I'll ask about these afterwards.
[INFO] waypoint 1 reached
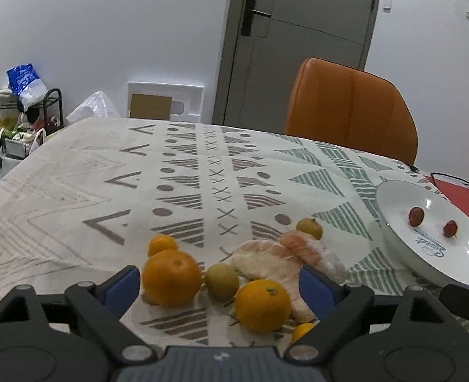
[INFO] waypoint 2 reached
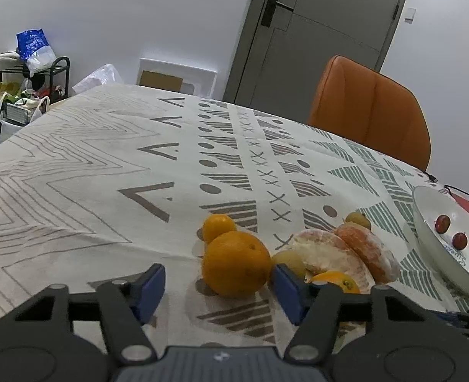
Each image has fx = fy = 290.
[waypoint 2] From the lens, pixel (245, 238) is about 0.165 m away.
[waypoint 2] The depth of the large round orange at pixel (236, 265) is 0.151 m.
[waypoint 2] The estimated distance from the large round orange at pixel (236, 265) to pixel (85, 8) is 1.733 m.
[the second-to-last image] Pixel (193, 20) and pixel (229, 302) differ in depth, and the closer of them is pixel (229, 302).
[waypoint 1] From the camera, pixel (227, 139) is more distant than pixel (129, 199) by 0.183 m.
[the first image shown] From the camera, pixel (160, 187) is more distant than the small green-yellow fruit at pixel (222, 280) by 0.105 m.
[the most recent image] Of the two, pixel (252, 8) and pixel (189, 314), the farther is pixel (252, 8).
